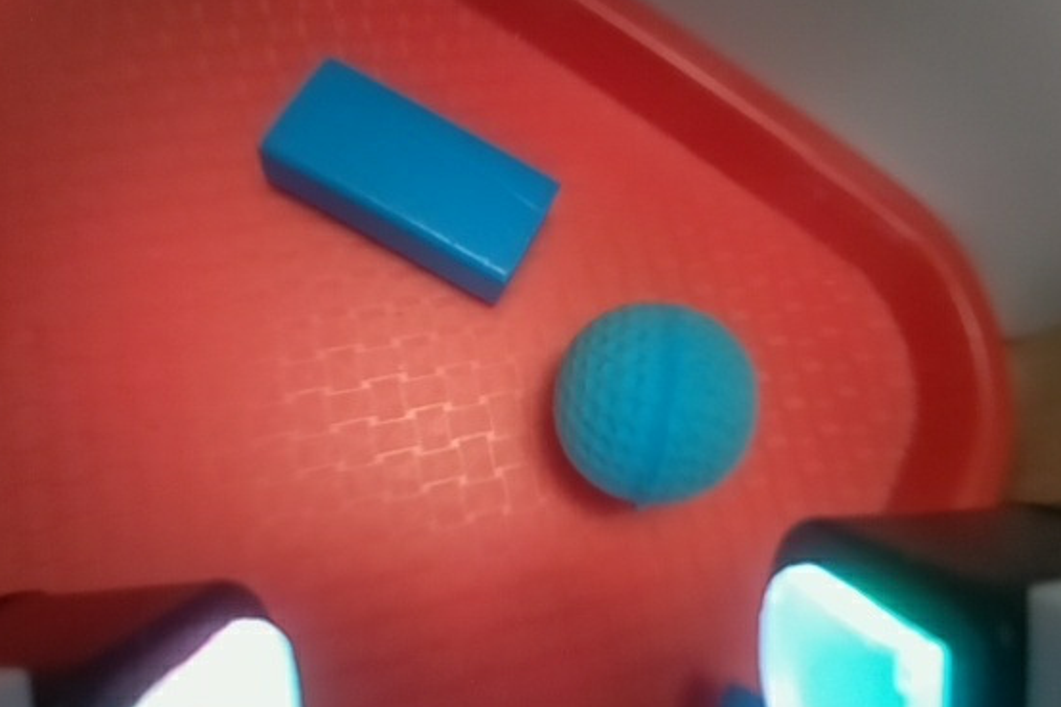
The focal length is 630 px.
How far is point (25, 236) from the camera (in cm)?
13.0
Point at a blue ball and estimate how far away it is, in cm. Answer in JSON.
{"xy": [655, 403], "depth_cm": 11.2}
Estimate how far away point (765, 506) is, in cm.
15.2
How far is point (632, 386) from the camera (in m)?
0.11
